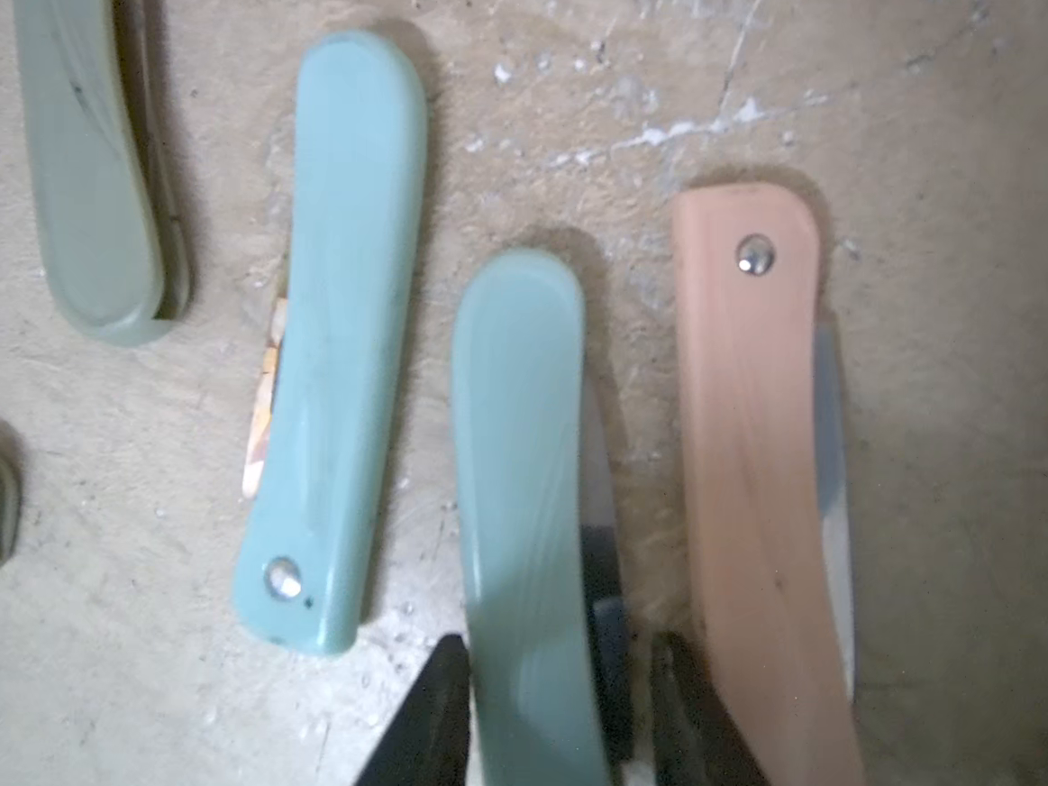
How wide is the light blue knife seen at [357, 93], so I know how far to open the claw? Roughly is fine. Say it as you would aloud. -> twenty millimetres
Give me the depth of the light blue knife seen at [357, 93]. Roughly is fine. Say it as you would aloud. -> one hundred two millimetres
